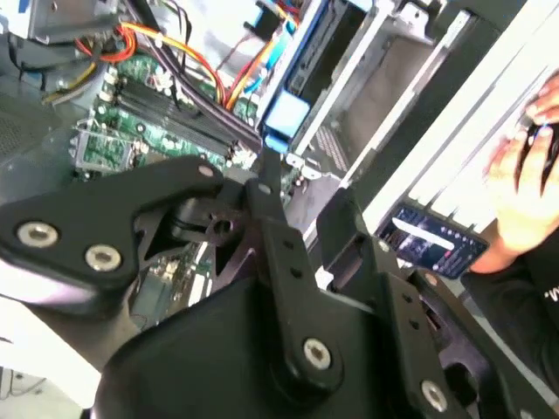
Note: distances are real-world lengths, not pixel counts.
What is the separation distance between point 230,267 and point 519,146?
42.4cm

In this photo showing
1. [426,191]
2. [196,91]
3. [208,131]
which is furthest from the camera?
[426,191]

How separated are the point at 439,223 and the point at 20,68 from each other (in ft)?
1.736

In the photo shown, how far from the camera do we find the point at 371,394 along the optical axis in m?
0.069

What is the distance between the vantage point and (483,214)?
475mm

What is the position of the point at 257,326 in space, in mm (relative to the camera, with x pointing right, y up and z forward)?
(-4, -25, 72)

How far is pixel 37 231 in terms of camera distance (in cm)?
6.3

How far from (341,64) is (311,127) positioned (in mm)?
46

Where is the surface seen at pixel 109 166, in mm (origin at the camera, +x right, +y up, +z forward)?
(-200, 49, 408)

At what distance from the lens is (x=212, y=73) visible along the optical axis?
29.3 cm

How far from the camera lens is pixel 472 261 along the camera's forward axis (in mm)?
505

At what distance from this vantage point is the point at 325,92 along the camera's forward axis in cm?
23.7

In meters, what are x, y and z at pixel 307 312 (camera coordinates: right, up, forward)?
(0.006, -0.022, 0.072)

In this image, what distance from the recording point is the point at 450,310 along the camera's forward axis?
104 mm

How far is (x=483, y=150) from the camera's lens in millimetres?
426

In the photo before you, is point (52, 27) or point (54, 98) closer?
point (52, 27)

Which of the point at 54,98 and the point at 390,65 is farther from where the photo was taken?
the point at 54,98

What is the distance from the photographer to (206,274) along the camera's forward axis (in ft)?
1.624

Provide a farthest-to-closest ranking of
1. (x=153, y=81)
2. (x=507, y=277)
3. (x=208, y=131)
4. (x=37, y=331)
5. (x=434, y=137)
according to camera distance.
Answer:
(x=507, y=277), (x=434, y=137), (x=208, y=131), (x=153, y=81), (x=37, y=331)

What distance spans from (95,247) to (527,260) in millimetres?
634

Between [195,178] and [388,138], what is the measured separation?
172 millimetres

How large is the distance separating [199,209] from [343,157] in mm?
235
